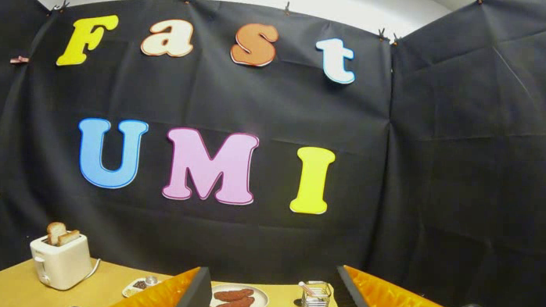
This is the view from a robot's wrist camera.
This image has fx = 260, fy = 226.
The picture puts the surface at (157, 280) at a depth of 74.2 centimeters.
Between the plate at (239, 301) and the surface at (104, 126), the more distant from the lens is the surface at (104, 126).
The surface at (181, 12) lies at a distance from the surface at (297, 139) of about 89.6 centimeters.
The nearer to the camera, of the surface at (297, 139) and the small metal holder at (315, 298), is the small metal holder at (315, 298).
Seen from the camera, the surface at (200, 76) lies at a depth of 98.2 centimeters.
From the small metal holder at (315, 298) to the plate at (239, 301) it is 23.2 centimeters.
